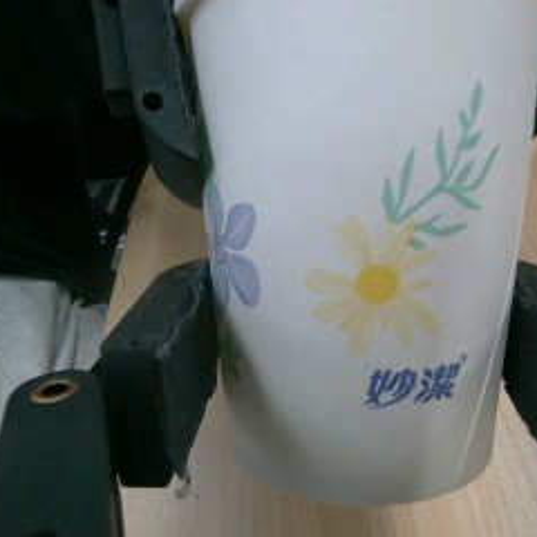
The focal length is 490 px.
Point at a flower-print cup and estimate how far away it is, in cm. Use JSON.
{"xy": [370, 95], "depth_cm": 6.5}
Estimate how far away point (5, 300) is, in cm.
29.0
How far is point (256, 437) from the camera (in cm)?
8.9
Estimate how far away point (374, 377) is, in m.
0.078
